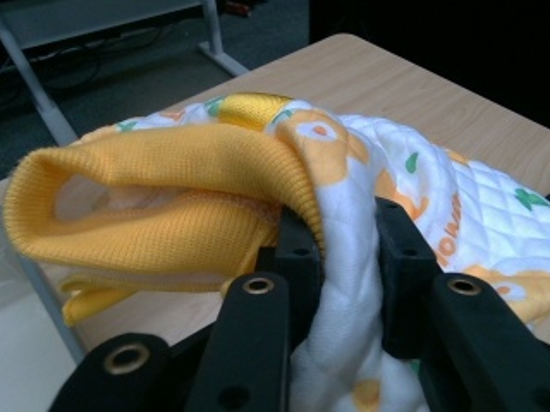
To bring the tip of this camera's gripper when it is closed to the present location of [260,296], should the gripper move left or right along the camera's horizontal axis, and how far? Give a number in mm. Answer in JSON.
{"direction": "left", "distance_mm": 21}

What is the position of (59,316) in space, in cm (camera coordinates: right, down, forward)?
(-10.5, 5.4, 18.9)

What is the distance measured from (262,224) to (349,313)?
0.04m

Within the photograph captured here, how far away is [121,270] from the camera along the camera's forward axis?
0.341 feet

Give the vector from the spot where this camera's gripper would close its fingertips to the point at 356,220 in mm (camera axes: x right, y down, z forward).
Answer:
(0, -4, -29)

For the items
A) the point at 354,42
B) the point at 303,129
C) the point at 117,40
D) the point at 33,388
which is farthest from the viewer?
the point at 117,40

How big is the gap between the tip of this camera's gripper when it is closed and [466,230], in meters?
0.05

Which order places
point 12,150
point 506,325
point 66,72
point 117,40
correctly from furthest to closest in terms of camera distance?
1. point 117,40
2. point 66,72
3. point 12,150
4. point 506,325

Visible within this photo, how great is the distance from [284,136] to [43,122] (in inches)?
66.32

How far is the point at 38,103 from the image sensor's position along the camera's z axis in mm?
1421

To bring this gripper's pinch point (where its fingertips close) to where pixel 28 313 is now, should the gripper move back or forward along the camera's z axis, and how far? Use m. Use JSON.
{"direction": "forward", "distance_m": 0.172}

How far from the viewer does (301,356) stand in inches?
2.89

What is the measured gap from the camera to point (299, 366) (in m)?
0.07

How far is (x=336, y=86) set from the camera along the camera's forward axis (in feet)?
1.54

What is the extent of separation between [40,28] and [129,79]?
1.293ft

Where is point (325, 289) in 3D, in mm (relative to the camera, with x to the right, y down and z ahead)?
(11, 18, 79)

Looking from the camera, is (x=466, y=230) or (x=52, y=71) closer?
(x=466, y=230)

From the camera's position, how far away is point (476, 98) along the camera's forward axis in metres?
0.45

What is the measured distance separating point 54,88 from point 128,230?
1.83 meters

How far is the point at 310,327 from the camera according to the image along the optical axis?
7.7cm

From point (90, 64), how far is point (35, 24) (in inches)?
17.77

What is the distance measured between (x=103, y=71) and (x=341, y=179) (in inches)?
74.96

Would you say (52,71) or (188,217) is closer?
(188,217)

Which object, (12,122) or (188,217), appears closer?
(188,217)

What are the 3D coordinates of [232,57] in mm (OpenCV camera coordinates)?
(-197, -713, 1806)

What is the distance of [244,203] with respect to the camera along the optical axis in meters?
0.11

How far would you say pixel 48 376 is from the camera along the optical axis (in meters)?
0.26
